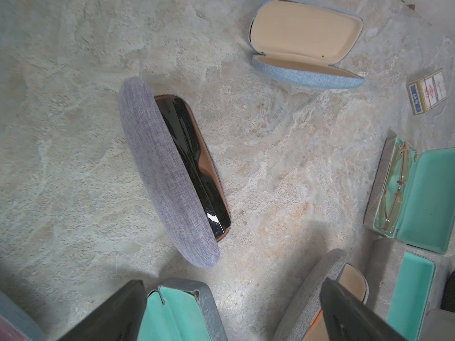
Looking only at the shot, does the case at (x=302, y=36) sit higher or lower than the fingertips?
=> In the shot, the case at (x=302, y=36) appears higher than the fingertips.
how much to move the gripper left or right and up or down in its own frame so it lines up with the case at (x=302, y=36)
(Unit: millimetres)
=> It's 92 millimetres to the right and 132 millimetres up in the gripper's frame.
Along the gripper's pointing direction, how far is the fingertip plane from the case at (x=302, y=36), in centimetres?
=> Looks like 24.7 centimetres.
